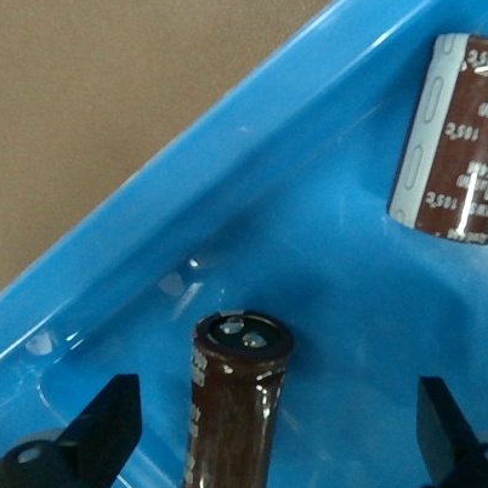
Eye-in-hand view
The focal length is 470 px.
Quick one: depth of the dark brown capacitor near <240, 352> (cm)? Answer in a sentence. The z-distance from the camera to the dark brown capacitor near <240, 352> is 12.9 cm.
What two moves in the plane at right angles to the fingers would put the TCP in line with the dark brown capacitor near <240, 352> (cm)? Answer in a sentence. Getting the TCP in line with the dark brown capacitor near <240, 352> takes 0.8 cm to the left and 3.0 cm up.
